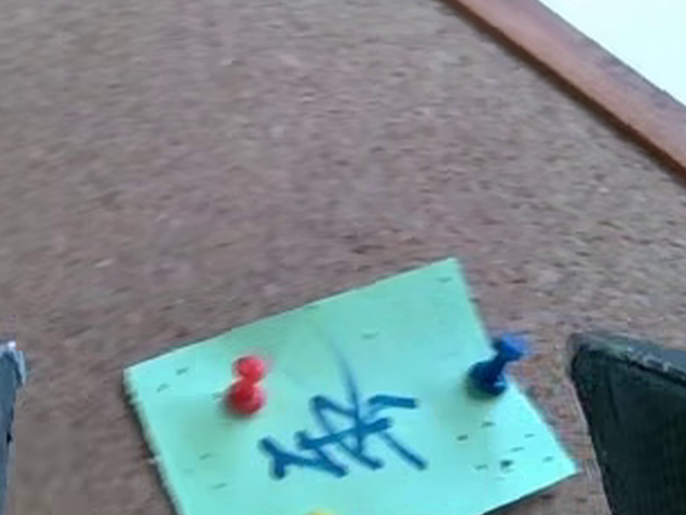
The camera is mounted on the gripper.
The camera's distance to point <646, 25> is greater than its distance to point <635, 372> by 15.3 centimetres.
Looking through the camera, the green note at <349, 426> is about 17.4 centimetres away.
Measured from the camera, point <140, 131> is 21.0 centimetres away.
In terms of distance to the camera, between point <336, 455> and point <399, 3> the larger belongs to point <399, 3>.
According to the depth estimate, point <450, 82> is 23.3 centimetres from the camera.
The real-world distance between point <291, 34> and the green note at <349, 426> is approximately 11.1 centimetres.
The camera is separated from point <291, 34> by 23.5 centimetres.
